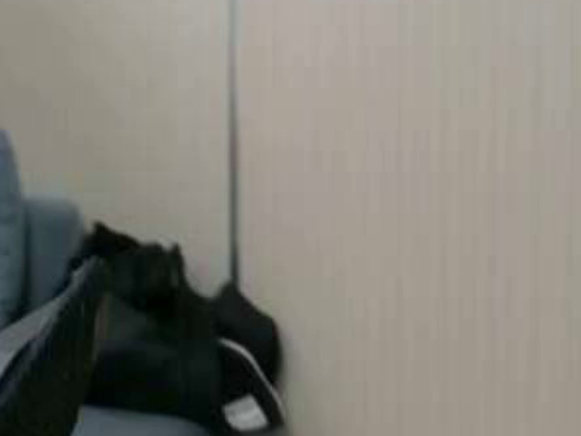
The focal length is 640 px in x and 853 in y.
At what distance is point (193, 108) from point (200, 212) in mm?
151

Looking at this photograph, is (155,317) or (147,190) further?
(147,190)

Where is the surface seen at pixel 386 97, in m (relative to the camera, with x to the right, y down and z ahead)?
(0.154, -0.141, 1.029)

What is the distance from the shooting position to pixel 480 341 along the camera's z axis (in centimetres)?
93.4

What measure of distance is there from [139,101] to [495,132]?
0.744 meters

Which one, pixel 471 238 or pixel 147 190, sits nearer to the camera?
pixel 471 238

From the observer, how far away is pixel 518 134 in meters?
0.908

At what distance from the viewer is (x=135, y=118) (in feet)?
4.481

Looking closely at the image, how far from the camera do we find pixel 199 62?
126.2 cm

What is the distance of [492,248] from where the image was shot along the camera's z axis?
0.927 metres

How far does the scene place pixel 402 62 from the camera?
3.325 ft

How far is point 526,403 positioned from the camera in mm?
893

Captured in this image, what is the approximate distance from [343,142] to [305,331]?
25.4cm

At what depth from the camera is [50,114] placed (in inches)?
60.17

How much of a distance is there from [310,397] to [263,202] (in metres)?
0.275

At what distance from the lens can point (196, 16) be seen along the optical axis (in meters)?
1.266

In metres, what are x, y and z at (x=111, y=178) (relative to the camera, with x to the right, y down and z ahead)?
(-0.376, -0.059, 1.408)

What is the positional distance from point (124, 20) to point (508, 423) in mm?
967

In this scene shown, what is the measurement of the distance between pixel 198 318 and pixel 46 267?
45.5cm

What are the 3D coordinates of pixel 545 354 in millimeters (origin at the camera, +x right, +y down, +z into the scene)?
(362, 145, 880)

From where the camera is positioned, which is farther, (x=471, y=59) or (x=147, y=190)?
(x=147, y=190)
